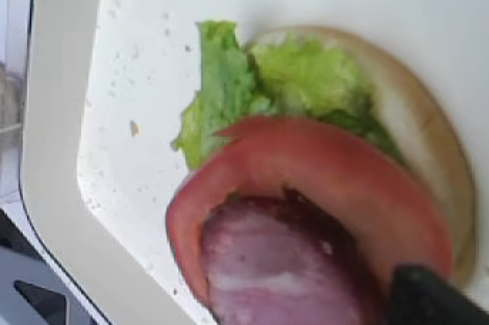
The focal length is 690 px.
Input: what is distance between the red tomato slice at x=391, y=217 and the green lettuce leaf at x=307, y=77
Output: About 1.6 inches.
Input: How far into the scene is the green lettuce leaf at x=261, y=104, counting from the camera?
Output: About 7.4 inches.
